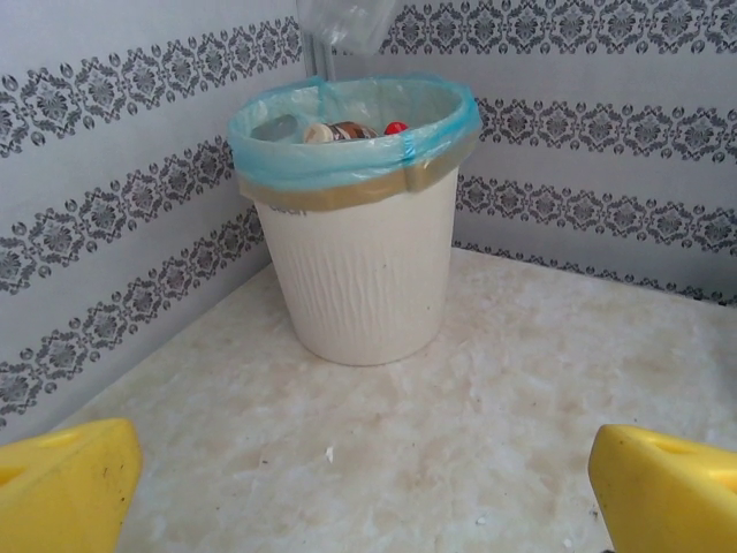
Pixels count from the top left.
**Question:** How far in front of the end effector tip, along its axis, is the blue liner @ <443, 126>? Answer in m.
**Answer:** That'd be 0.379 m.

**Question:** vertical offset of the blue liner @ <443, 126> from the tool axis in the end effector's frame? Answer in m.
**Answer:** Shift 0.015 m up to line up.

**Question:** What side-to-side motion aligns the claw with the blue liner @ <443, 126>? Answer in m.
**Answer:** Roughly 0.075 m right for the blue liner @ <443, 126>.

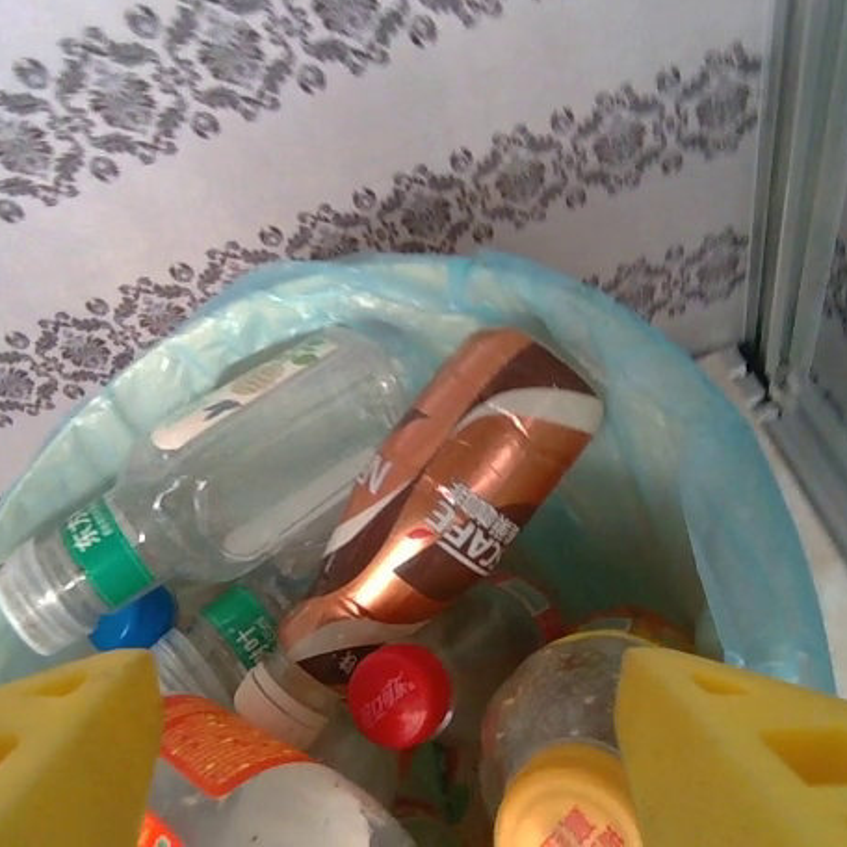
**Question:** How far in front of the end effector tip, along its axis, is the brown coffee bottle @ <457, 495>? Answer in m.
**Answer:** That'd be 0.135 m.

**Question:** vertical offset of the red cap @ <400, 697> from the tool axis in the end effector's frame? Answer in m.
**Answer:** Shift 0.097 m down to line up.

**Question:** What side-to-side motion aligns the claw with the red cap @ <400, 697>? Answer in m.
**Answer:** Roughly 0.005 m right for the red cap @ <400, 697>.

